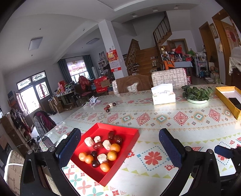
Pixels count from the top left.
From where this photo was taken, how far away is the spot at 106,174? Tell me briefly.

Somewhere near 0.6 ft.

Quick one: depth of the red tray at 128,131? Tell me briefly.

The depth is 1.2 ft.

Let me know whether the spot at 77,127 is farther from the camera than 3 ft. Answer yes or no.

no

Compute the depth of the spot at 58,45 in camera coordinates. Tell me briefly.

10.3 ft.

